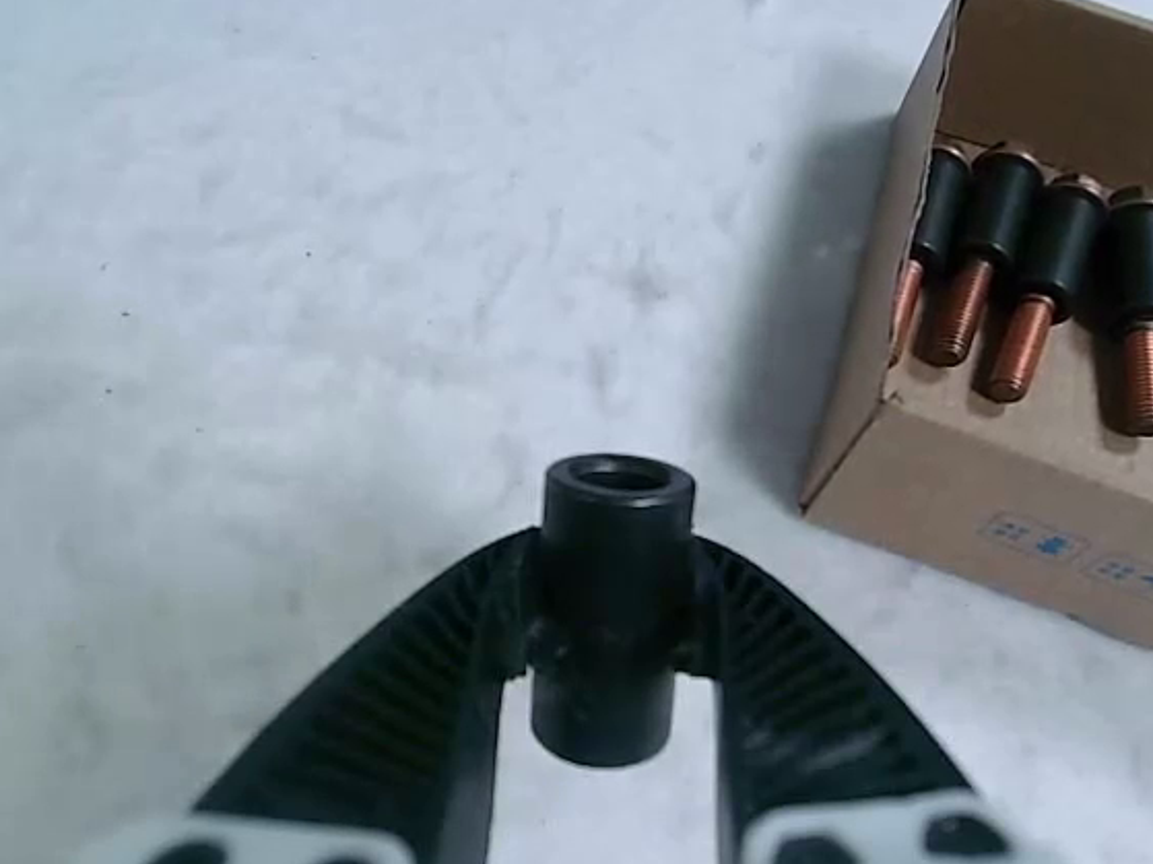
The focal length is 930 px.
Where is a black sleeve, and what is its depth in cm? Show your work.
Location: (605, 596)
Edges: (620, 454), (620, 766)
Size in pixels = 766 - 454 = 312 px
Actual size ~ 4.4 cm
Distance from the camera = focal length * actual size / size in pixels = 930 * 4.4 / 312 = 13.1 cm
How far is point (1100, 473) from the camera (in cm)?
16.8
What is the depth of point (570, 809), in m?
0.175
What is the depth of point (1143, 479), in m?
0.229
